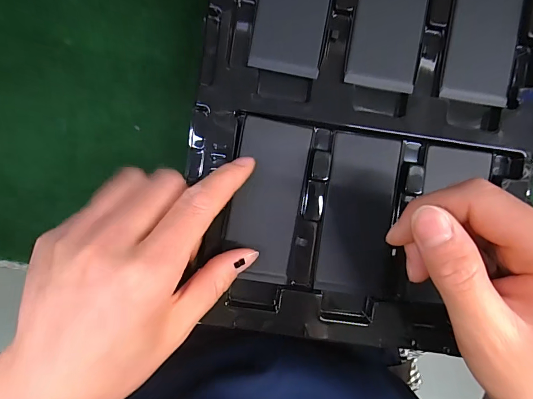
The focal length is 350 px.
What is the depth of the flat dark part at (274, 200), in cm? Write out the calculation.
Edge pixels: (278, 121), (250, 279)
Real span ≈ 10.0 cm
Span in pixels = √((278 - 250)² + (279 - 121)²) = 160 px
Distance = focal length · real span / span in pixels = 350 · 10.0 / 160 = 21.9 cm
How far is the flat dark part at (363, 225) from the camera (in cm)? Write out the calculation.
Edge pixels: (375, 138), (354, 294)
Real span ≈ 10.0 cm
Span in pixels = √((375 - 354)² + (294 - 138)²) = 157 px
Distance = focal length · real span / span in pixels = 350 · 10.0 / 157 = 22.3 cm
